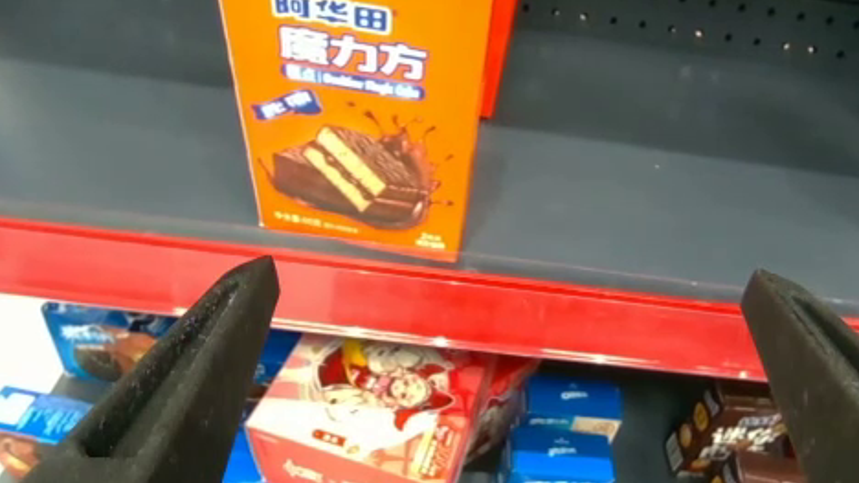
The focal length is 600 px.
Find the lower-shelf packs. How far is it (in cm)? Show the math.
Location: (424, 438)
Endpoints: (282, 367), (462, 464)
Span in pixels = sqrt((462 - 282)^2 + (464 - 367)^2) = 204 px
True span: about 15.7 cm
Depth = focal length * true span / span in pixels = 600 * 15.7 / 204 = 46.2 cm
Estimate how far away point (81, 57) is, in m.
0.38
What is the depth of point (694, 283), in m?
0.31
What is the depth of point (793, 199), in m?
0.37
